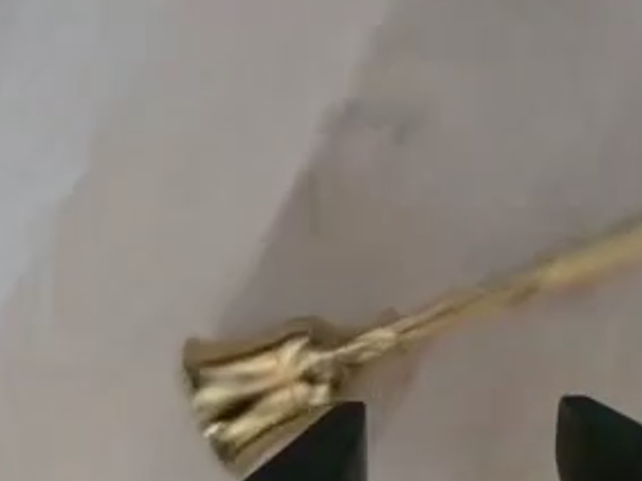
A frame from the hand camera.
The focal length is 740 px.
sensor-to-candlestick @ <566, 277> distance (inches): 7.1
depth to the surface at <438, 225> (inches): 7.2
the surface at <366, 114> z-depth (inches): 7.3
distance camera to the surface at <550, 391> (inches): 7.1
point-to-point distance the surface at <105, 450>–the candlestick @ <566, 277> (inches): 4.8
the surface at <606, 153> observed depth (inches): 7.1
the surface at <606, 153> to the surface at <366, 114> dist (inches): 2.4
estimated 3D distance, the surface at <550, 391> to the surface at <23, 150> (inches): 5.6
